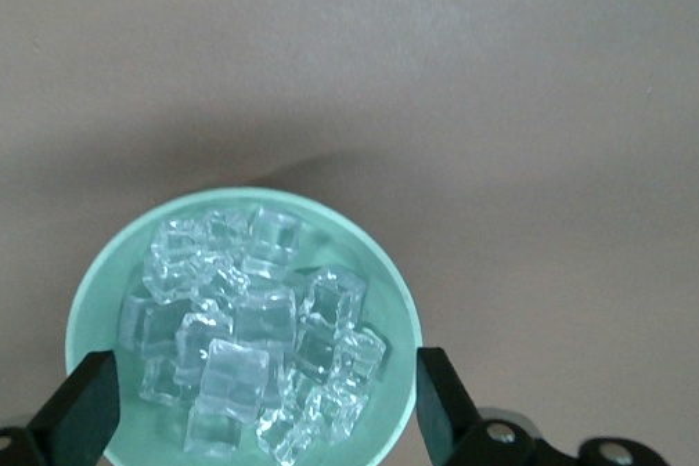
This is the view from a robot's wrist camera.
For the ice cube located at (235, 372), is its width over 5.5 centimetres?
Nope
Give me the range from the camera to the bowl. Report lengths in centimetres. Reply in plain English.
The bowl lies at roughly 22.6 centimetres from the camera.
